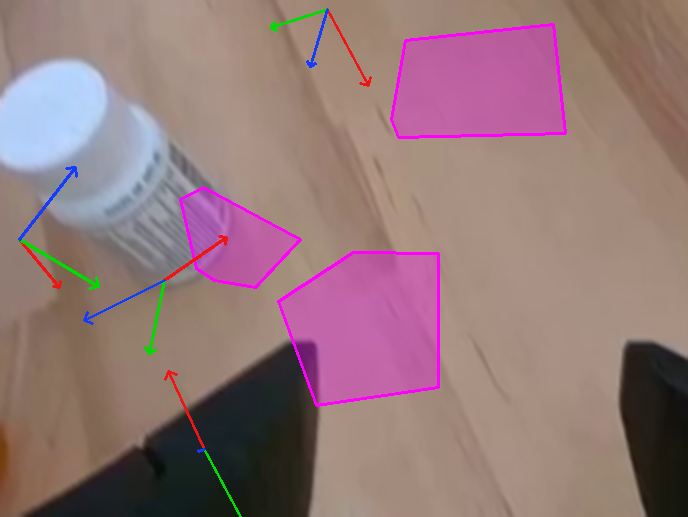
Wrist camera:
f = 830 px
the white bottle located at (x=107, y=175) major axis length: 100 millimetres
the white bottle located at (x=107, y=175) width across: 47 millimetres
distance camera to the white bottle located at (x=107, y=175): 276 millimetres
